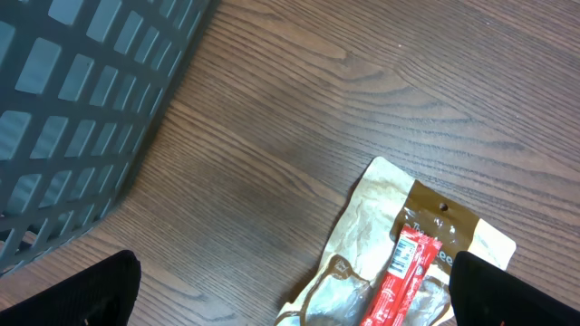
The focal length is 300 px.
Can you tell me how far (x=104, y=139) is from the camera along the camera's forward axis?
8.15 inches

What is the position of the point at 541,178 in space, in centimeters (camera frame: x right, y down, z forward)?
(23.4, 1.4, 27.2)

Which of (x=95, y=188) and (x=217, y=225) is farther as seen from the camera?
(x=217, y=225)

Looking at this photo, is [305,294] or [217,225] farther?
[217,225]

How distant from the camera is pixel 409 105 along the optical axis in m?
0.281

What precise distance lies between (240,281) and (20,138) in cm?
22.3

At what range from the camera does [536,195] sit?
0.894ft

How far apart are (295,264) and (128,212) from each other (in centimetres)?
18.4

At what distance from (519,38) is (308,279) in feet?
0.999

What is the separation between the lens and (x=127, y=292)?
0.089 m

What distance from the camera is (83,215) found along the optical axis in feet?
0.750

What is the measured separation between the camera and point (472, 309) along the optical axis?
0.274ft

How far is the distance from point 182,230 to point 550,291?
1.180 ft

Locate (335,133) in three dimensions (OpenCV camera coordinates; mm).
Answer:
(43, -29, 287)

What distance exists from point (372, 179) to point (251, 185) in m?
0.119

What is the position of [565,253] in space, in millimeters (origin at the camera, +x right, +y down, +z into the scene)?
(255, 83, 271)

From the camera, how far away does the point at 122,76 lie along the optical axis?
7.57 inches

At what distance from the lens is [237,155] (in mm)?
296

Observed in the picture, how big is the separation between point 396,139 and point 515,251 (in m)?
0.154

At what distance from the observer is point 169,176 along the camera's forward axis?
0.303 m
